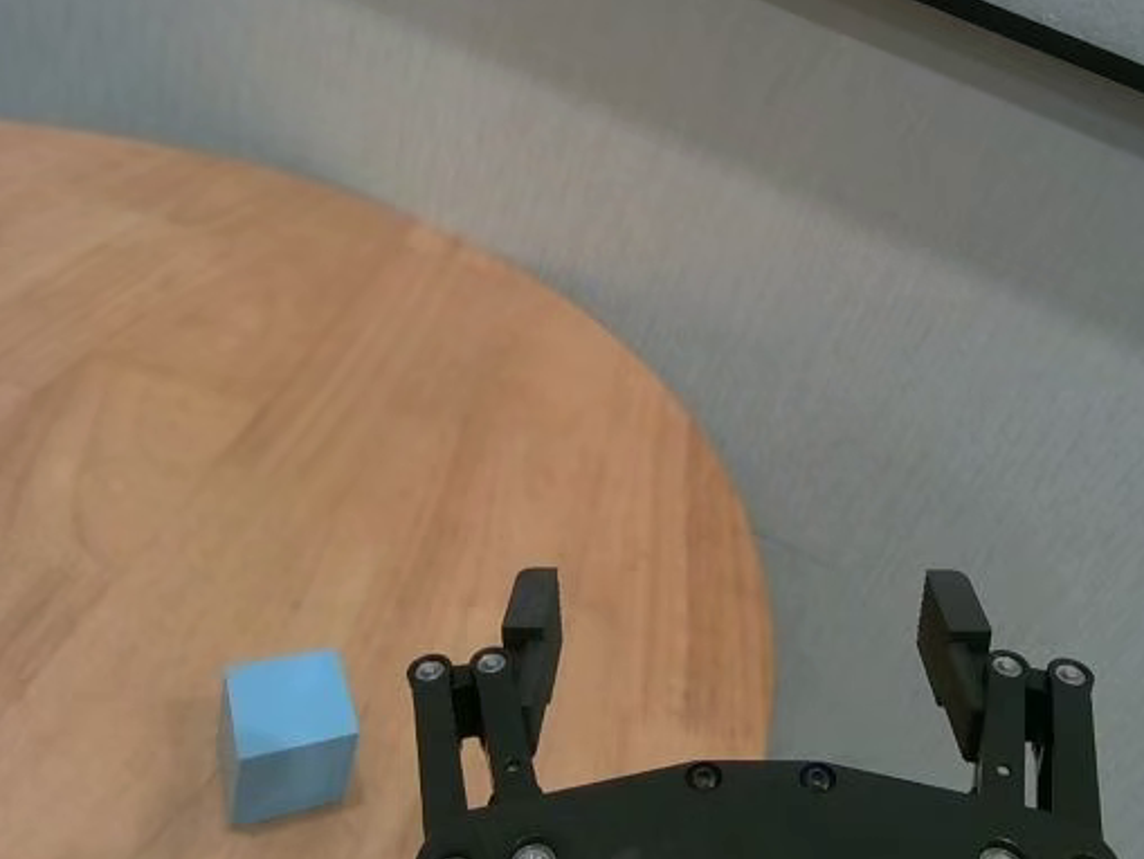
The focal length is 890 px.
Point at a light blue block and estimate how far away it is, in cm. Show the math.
Position in the image: (286, 720)
Edge pixels: (274, 660), (299, 811)
Apparent size = √((299 − 274)² + (811 − 660)²) = 153 px
True size ≈ 4.1 cm
Distance from the camera = focal length × true size ÷ apparent size = 890 × 4.1 ÷ 153 = 23.8 cm
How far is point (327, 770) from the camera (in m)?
0.240
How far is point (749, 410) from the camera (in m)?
0.587
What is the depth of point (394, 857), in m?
0.243
